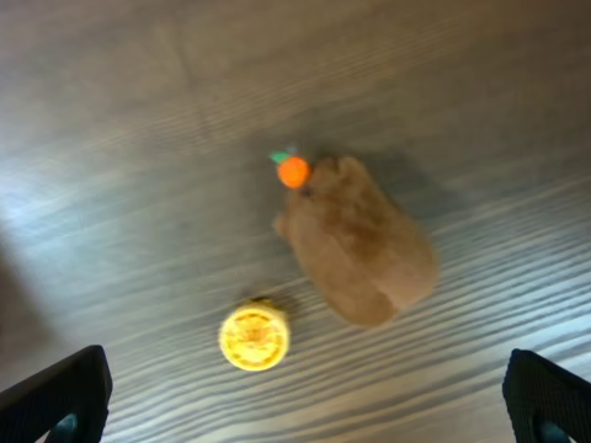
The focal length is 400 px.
1. Pixel (x=319, y=244) is less than 98 millimetres from camera, true?
Nope.
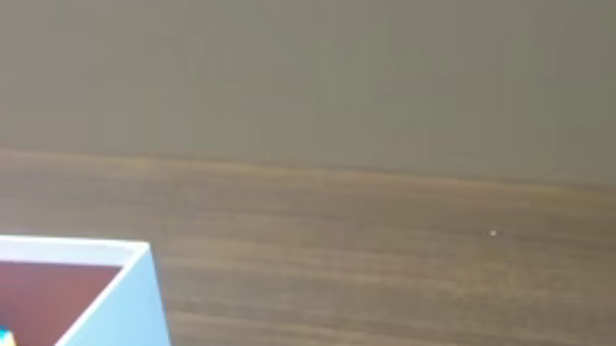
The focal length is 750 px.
2. Pixel (x=416, y=224) is less than 400 millimetres from camera, true?
Nope.
